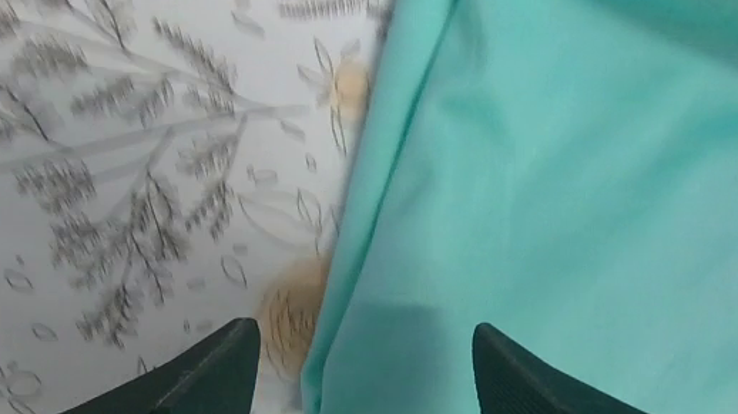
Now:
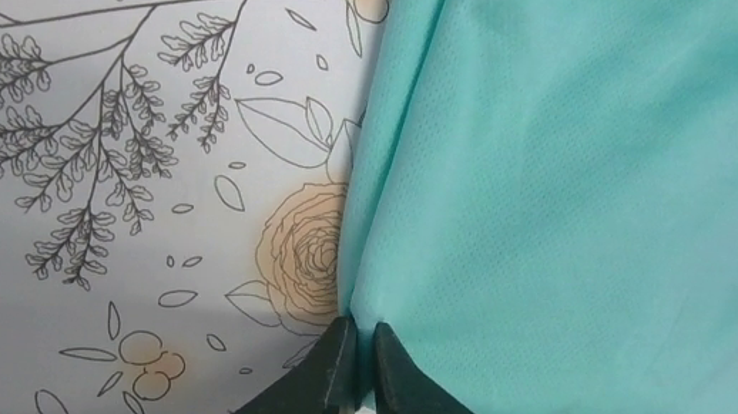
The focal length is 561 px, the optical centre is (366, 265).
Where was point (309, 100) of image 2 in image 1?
[300, 191]
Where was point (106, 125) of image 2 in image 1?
[136, 222]
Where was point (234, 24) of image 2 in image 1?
[236, 136]
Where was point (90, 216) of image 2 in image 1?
[124, 292]
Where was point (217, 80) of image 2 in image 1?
[222, 180]
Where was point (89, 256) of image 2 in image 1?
[123, 323]
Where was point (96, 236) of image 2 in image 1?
[128, 307]
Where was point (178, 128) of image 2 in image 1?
[191, 220]
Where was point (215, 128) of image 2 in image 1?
[222, 219]
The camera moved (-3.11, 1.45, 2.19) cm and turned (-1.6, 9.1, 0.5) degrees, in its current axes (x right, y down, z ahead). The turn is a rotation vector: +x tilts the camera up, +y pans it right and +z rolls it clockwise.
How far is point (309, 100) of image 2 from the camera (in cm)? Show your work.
Same point in image 1: (300, 191)
Lens distortion: small
With the camera's turn undone = (300, 191) rotated by (1.6, -9.1, -0.5) degrees = (206, 173)
Disparity in x = 206 - 309 = -103 px
Pixels from centre = 206 - 366 = -160 px
Depth = (focal length × move right - pixels from centre × move ahead) / disparity = (561 × (-3.11) - (-160) × 2.19) / (-103) = (-1744.71 - (-350.4)) / (-103) = -1394.31 / (-103) = 13.5 cm
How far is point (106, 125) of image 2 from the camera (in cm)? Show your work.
Same point in image 1: (136, 222)
Lens distortion: small
With the camera's turn undone = (136, 222) rotated by (1.6, -9.1, -0.5) degrees = (22, 204)
Disparity in x = 22 - 106 = -84 px
Pixels from centre = 22 - 366 = -344 px
Depth = (focal length × move right - pixels from centre × move ahead) / disparity = (561 × (-3.11) - (-344) × 2.19) / (-84) = (-1744.71 - (-753.36)) / (-84) = -991.35 / (-84) = 11.8 cm
